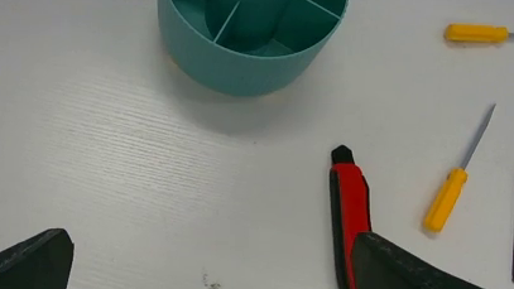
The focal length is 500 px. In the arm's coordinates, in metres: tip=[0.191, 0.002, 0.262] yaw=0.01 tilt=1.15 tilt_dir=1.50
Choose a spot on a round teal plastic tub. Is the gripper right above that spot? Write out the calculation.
Round teal plastic tub: at (263, 25)
Where the gripper would land: (162, 287)
Offset right in the image ≈ 0.067 m
Offset up in the image ≈ 0.200 m
Image right, in the arm's axes = (cos(yaw), sin(yaw)) = (cos(0.01), sin(0.01)) = (1.000, 0.010)
Image up, in the arm's axes = (-sin(yaw), cos(yaw)) = (-0.010, 1.000)
Move = offset right * image right + offset up * image up = 0.067 * (1.000, 0.010) + 0.200 * (-0.010, 1.000) = (0.065, 0.201) m
Target = tip + move = (0.191, 0.002) + (0.065, 0.201) = (0.256, 0.203) m
Distance to move = sqrt(0.065^2 + 0.201^2) = 0.211 m
Lined up (within 0.02 m)? 0.211 >= 0.02, so no
